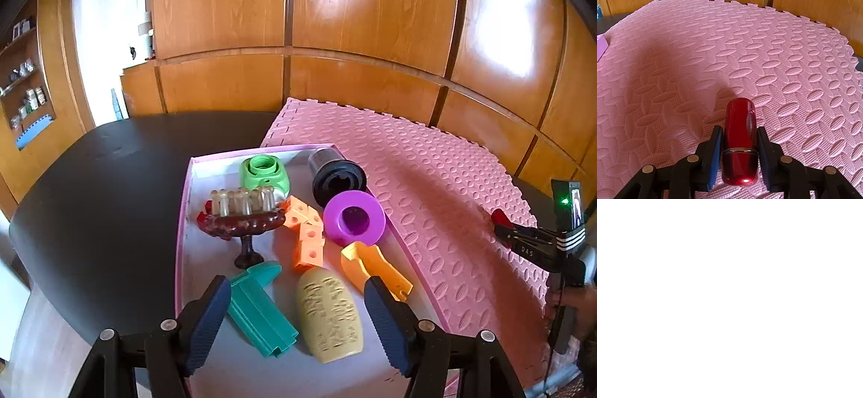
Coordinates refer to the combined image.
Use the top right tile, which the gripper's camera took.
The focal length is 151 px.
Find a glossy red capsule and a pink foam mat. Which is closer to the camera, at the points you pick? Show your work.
Glossy red capsule: pixel (739, 135), depth ≈ 10.4 cm
Pink foam mat: pixel (717, 57), depth ≈ 19.6 cm
Compare the depths: 10.4 < 19.6
Closer: glossy red capsule
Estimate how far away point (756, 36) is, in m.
0.24
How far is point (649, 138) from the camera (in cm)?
11.9
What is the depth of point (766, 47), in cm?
22.0
